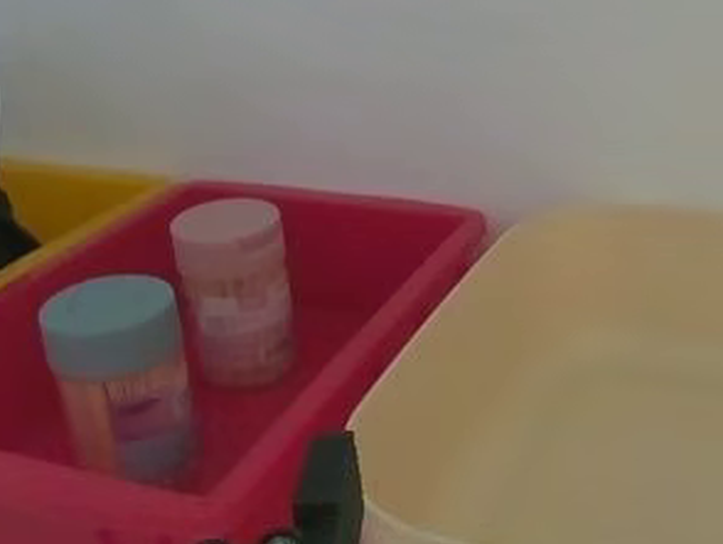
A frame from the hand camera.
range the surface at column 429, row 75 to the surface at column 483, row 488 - 0.205 metres.
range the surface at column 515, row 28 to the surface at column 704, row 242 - 0.136 metres.
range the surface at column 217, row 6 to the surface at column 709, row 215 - 0.273 metres.
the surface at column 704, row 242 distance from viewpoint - 0.441 metres.
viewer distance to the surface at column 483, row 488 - 0.393 metres.
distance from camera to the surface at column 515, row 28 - 0.448 metres.
